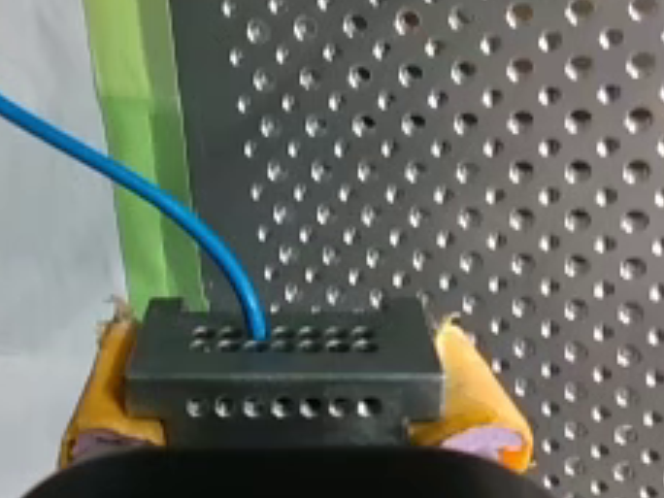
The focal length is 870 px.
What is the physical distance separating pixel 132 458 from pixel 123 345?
0.147 ft

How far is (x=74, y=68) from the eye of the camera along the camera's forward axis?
0.38 metres

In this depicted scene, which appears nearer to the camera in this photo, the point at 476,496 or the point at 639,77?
the point at 476,496

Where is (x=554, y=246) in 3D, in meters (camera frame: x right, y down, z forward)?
(0.088, -0.001, 0.354)

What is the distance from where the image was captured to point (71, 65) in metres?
0.38

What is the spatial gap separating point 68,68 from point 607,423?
279mm

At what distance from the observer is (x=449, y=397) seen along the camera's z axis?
11.9 centimetres

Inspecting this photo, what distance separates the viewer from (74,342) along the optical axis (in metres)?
0.46

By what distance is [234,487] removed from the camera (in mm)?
83

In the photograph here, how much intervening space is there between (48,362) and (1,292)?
4.6 centimetres

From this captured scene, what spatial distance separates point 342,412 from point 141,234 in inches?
12.06

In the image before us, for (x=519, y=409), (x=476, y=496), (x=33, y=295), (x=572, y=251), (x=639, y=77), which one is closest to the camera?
(x=476, y=496)

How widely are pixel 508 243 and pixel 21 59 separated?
8.98 inches

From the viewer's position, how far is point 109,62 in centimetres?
37.1

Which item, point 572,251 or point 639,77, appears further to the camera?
point 572,251

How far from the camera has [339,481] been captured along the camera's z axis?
0.275 ft

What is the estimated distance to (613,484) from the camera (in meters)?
0.40

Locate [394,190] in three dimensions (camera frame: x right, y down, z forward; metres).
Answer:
(0.026, -0.024, 0.365)

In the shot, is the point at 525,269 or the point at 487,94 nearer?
the point at 487,94

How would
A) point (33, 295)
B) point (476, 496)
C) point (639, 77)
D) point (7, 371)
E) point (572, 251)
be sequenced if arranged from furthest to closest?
point (7, 371), point (33, 295), point (572, 251), point (639, 77), point (476, 496)

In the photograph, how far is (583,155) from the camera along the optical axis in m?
0.33

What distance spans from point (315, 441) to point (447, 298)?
0.27 meters

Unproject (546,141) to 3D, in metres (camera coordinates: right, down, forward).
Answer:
(0.080, -0.041, 0.338)
